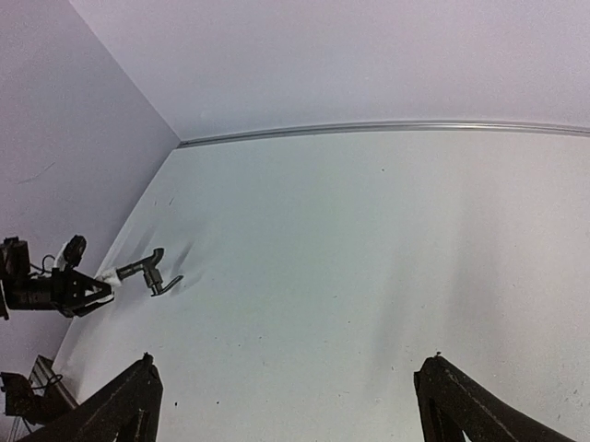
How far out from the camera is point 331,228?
0.49 m

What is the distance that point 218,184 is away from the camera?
687 millimetres

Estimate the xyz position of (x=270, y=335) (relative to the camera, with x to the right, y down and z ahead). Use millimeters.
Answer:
(-25, 160, 424)

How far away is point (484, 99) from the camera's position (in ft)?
1.51

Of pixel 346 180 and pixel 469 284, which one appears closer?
pixel 469 284

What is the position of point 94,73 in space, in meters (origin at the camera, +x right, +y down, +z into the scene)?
(-0.509, -0.390, 0.666)

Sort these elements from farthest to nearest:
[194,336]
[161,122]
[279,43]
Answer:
[161,122] > [279,43] > [194,336]

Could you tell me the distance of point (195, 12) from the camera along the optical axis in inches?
20.52

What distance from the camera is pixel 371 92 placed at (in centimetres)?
55.7

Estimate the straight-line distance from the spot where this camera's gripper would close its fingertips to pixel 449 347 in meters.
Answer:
0.30

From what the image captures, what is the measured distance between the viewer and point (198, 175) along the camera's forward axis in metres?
0.75

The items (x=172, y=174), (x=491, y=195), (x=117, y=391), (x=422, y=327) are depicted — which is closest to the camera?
(x=117, y=391)

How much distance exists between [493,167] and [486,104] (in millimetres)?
135

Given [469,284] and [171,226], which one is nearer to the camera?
[469,284]

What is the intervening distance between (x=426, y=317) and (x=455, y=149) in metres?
0.29

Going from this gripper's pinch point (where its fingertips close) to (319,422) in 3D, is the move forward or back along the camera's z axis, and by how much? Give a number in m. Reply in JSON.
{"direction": "forward", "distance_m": 0.234}

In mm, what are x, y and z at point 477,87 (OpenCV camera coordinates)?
(328, -231, 449)

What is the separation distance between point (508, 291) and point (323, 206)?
1.028 ft

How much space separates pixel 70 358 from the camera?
0.57m

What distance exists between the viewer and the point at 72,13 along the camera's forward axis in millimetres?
568

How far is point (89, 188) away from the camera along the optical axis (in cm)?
70.1

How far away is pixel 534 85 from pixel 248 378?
25.39 inches

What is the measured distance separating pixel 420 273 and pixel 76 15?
967 mm

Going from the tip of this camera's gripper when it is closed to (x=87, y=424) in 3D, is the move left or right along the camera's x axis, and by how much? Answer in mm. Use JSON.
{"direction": "left", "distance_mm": 49}

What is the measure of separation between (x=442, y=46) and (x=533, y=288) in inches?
15.22

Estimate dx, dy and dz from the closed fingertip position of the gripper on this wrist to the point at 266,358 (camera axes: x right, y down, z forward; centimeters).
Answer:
(-3.2, 13.6, 31.2)

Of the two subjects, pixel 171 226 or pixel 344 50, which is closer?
pixel 344 50
